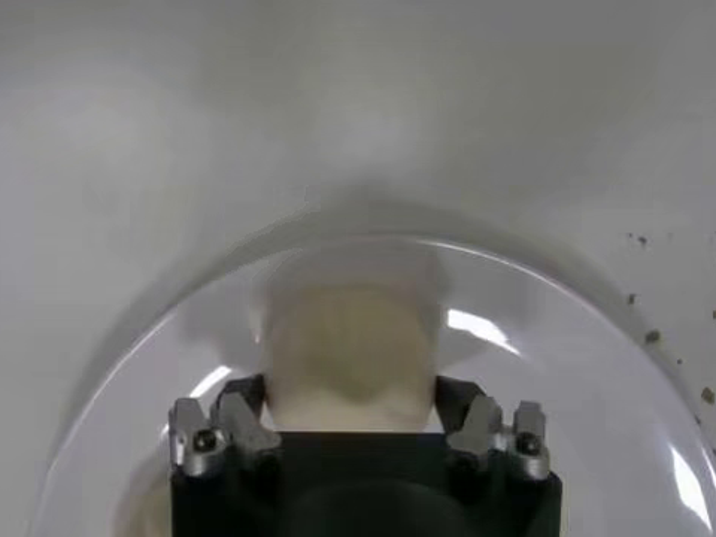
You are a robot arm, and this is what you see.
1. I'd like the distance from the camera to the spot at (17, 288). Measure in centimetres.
Maybe 23.5 cm.
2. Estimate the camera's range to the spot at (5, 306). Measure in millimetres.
Approximately 233 mm.
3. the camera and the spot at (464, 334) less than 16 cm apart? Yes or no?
no
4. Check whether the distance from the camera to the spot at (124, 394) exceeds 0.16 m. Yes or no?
yes
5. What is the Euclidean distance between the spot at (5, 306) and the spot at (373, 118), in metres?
I get 0.210 m.
